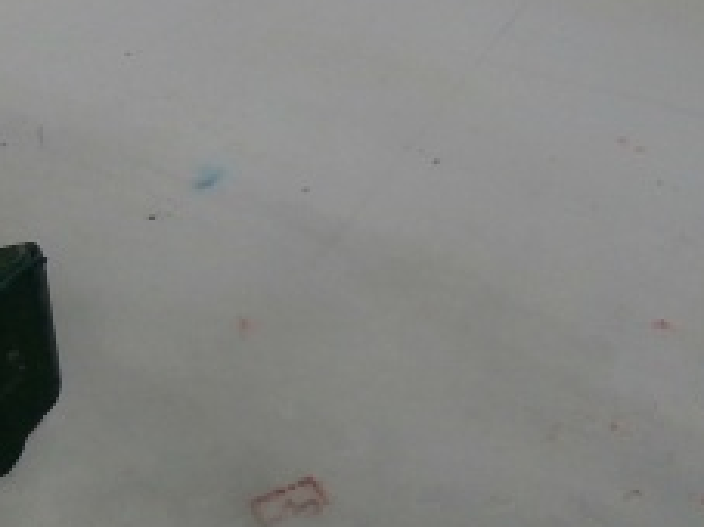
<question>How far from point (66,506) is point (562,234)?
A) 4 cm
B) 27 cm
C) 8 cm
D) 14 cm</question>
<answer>D</answer>
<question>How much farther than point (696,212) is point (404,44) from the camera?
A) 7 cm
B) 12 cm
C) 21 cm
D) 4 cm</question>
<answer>A</answer>
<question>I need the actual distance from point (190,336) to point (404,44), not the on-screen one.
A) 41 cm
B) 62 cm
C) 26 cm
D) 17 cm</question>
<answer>D</answer>
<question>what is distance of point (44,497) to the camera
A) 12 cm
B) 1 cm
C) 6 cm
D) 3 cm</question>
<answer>A</answer>
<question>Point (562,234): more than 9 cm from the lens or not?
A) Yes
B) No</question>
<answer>A</answer>
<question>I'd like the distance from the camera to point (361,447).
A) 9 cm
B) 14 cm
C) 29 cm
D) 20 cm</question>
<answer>B</answer>
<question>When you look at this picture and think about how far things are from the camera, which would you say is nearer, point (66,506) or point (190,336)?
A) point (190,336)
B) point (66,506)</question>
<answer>B</answer>
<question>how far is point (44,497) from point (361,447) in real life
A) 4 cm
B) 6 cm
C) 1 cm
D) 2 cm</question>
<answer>B</answer>
